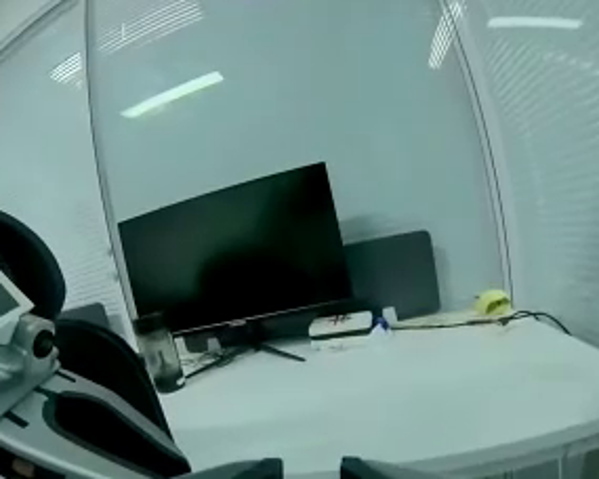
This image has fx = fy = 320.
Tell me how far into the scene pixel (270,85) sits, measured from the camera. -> From the viewpoint of this photo, pixel (270,85) is 95 centimeters away.
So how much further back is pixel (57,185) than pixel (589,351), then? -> The depth of pixel (57,185) exceeds that of pixel (589,351) by 66 centimeters.
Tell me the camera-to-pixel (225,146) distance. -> The depth of pixel (225,146) is 97 centimeters.
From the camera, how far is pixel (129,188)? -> The depth of pixel (129,188) is 102 centimeters.
